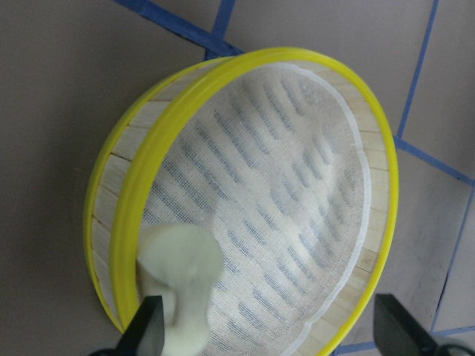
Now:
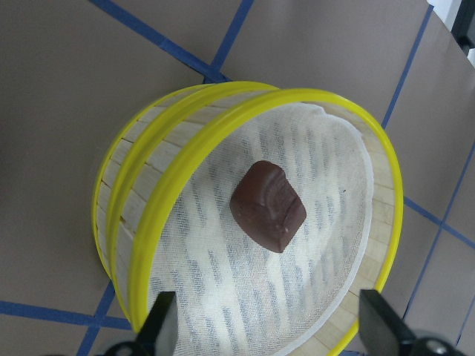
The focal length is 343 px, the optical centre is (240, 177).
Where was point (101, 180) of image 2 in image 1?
[90, 214]
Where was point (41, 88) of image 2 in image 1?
out of view
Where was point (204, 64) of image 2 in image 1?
[203, 32]
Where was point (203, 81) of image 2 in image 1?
[205, 57]
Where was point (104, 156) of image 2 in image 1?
[88, 180]
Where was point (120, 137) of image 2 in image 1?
[107, 151]
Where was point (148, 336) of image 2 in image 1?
on the gripper
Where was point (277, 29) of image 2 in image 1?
out of view
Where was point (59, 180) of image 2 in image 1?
[32, 224]
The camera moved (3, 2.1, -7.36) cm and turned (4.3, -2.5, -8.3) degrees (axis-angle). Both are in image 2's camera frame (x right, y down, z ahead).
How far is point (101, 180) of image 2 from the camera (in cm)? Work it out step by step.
In image 1: (90, 214)
Lens distortion: small
With the camera's turn undone = (90, 214) rotated by (-4.3, 2.5, 8.3) degrees = (101, 218)
Parallax in y = 218 - 180 = 38 px
Pixels from centre = 218 - 177 = 41 px
Depth = (focal length × move down - pixels from centre × move ahead) / parallax = (343 × 2.1 - 41 × (-7.36)) / 38 = (720.3 - (-301.76)) / 38 = 1022.06 / 38 = 26.9 cm
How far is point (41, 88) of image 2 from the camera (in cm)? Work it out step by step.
In image 1: out of view, so can't triangulate
Estimated depth ≈ 24.3 cm
